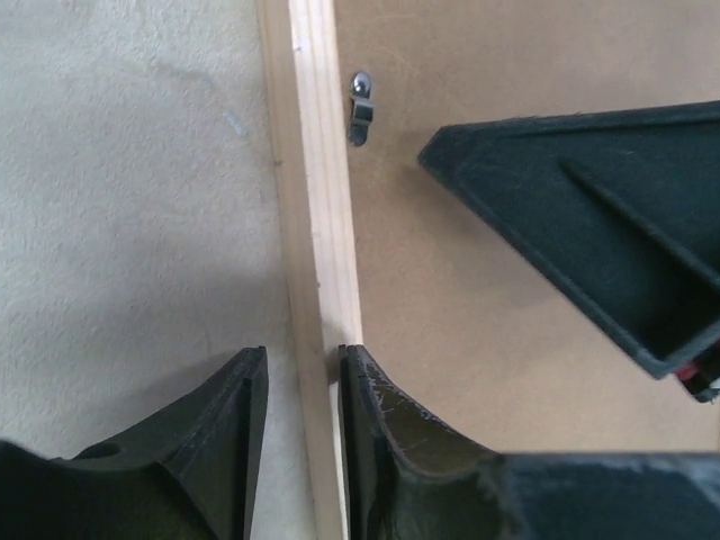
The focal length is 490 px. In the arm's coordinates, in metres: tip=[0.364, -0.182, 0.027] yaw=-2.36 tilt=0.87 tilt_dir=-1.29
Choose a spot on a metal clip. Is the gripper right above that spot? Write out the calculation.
Metal clip: pixel (362, 107)
Where the gripper would land: (281, 345)
Gap right in the image ~ 0.025 m
Gap up in the image ~ 0.079 m
Image right, in the arm's axes = (cos(yaw), sin(yaw)) = (cos(-2.36), sin(-2.36)) = (-0.710, -0.704)
Image up, in the arm's axes = (-sin(yaw), cos(yaw)) = (0.704, -0.710)
Move = gap right * image right + gap up * image up = 0.025 * (-0.710, -0.704) + 0.079 * (0.704, -0.710) = (0.038, -0.074) m
New position = tip + move = (0.364, -0.182) + (0.038, -0.074) = (0.402, -0.256) m
Distance to move = sqrt(0.038**2 + (-0.074)**2) = 0.083 m
Lined up (within 0.02 m)? 0.083 >= 0.02, so no
